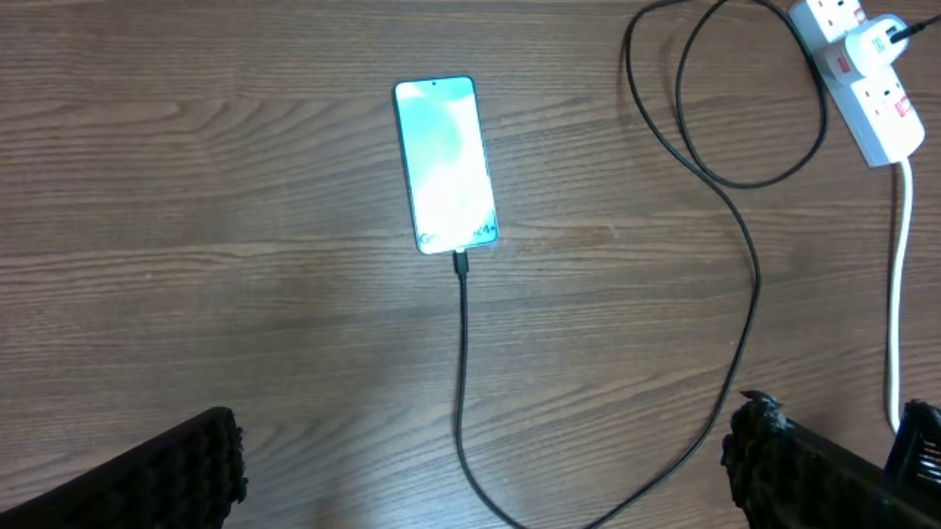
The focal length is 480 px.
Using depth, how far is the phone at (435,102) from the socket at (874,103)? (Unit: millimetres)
Around 471 mm.
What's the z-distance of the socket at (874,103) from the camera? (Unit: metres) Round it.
Depth: 0.51 m.
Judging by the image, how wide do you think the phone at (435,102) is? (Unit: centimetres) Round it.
roughly 7 cm
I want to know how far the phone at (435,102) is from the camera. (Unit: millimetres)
Roughly 437 mm.
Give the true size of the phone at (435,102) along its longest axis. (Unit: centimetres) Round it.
I'd put the phone at (435,102) at 16 cm.
